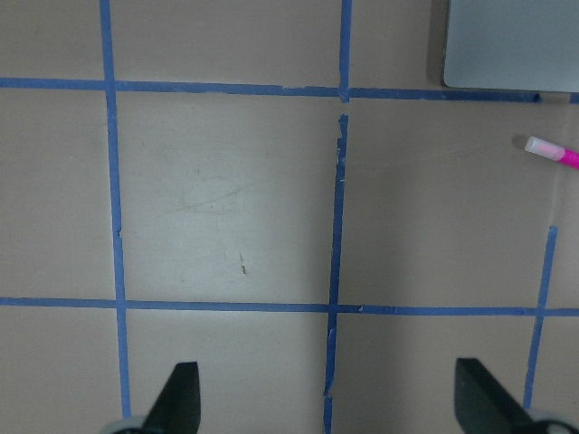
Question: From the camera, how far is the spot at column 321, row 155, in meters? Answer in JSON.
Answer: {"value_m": 0.447}

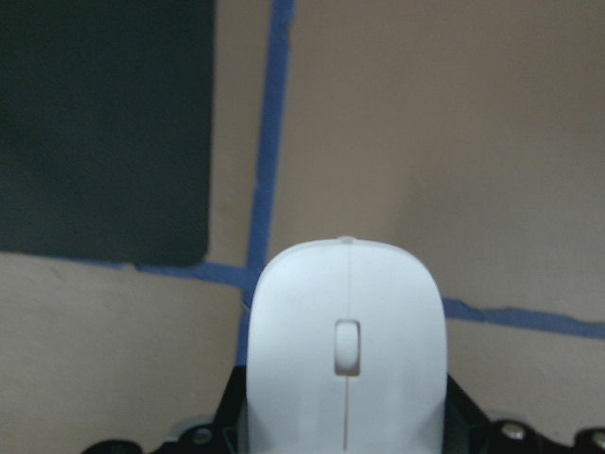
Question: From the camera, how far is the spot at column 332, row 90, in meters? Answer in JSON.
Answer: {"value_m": 0.202}

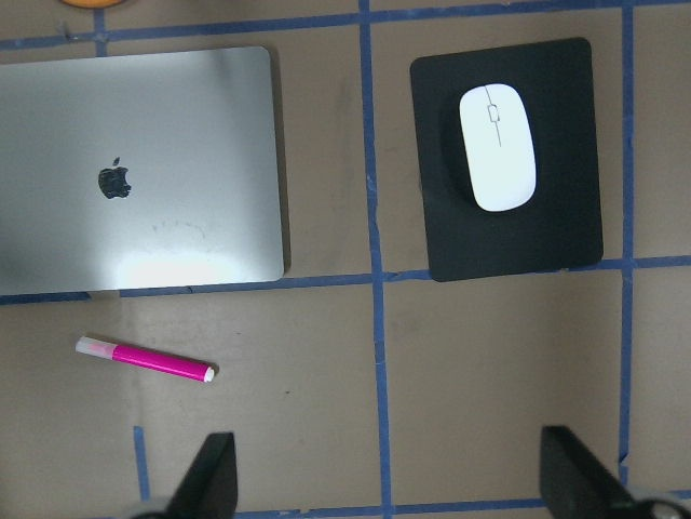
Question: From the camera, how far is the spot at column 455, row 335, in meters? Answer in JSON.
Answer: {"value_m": 0.489}

